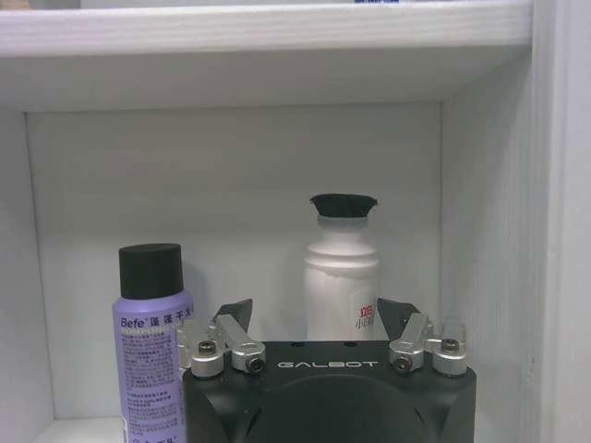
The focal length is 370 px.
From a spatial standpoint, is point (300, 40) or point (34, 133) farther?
point (34, 133)

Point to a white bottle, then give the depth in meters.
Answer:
[342, 277], 0.184 meters

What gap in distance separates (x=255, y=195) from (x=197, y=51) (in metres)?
0.11

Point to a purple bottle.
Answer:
(152, 345)

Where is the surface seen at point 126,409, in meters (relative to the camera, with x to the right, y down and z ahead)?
(-0.094, 0.100, 0.197)

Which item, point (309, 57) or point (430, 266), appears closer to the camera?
point (309, 57)

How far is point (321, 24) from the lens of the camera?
0.14 metres

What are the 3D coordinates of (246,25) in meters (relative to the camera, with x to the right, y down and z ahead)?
(-0.019, -0.076, 0.137)

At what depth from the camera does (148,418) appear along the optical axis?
0.636 feet

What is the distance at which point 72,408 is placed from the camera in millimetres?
243

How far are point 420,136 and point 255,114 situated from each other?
4.22 inches

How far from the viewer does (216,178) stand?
235mm

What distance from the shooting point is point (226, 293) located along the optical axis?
9.45 inches

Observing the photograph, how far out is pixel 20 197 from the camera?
0.725 ft

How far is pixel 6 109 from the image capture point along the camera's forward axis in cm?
20.9

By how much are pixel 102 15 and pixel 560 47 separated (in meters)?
0.17

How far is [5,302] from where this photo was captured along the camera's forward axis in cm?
20.1

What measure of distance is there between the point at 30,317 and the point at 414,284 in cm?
24.4

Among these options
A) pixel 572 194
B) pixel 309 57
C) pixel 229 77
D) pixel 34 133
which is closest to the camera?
pixel 572 194
